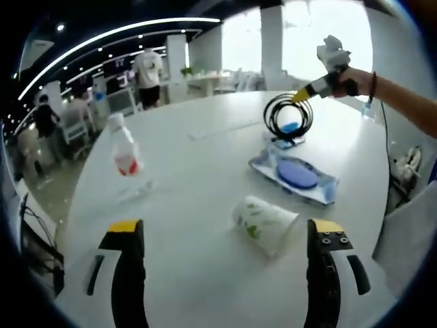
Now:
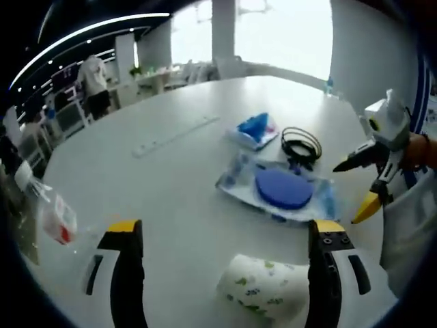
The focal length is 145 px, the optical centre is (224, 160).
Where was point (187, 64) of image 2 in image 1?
[237, 71]
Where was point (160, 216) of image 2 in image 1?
[205, 176]
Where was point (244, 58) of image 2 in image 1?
[289, 72]
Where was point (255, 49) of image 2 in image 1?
[301, 64]
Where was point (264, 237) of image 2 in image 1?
[274, 201]
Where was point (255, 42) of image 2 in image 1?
[301, 57]
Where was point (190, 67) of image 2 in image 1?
[239, 74]
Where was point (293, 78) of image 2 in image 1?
[335, 97]
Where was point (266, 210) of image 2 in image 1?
[279, 182]
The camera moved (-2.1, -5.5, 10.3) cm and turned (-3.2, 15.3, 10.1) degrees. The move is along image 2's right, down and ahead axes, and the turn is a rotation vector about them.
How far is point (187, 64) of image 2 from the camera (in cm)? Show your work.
Match in image 1: (237, 71)
Lens distortion: too large to triangulate
Estimated depth: about 221.1 cm
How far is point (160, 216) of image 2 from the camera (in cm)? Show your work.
Match in image 1: (205, 176)
Lens distortion: too large to triangulate
Estimated depth: about 19.5 cm
